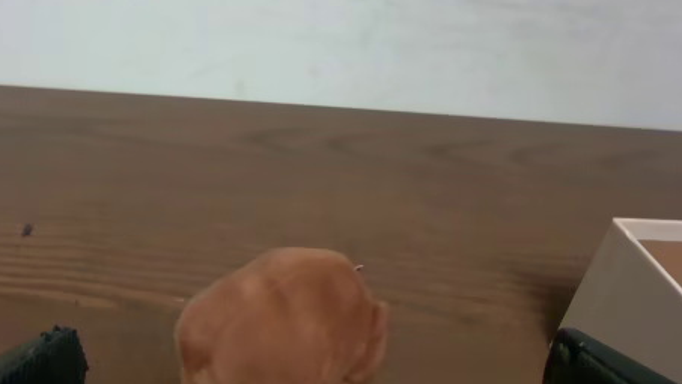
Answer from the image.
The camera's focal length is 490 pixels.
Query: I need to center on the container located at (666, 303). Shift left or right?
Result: right
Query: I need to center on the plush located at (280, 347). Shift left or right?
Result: left
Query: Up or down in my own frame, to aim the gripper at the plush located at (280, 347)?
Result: down
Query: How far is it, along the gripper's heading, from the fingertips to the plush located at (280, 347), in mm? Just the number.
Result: 88
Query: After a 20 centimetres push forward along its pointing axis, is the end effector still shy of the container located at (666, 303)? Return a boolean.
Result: false
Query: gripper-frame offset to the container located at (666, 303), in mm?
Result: right by 165, down by 75, forward by 104
